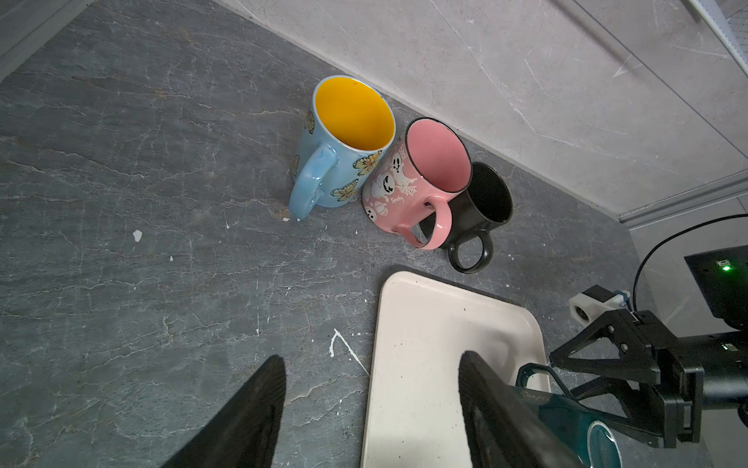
**Question:** If a caption for this image read 'the pink mug at (437, 158) is on the right, the handle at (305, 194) is on the left', would the caption contain an error?
**Answer:** No.

**Question:** Suppose something hits the handle on the side next to the pink mug at (437, 158). Does the handle move right or left in the image?
**Answer:** Left.

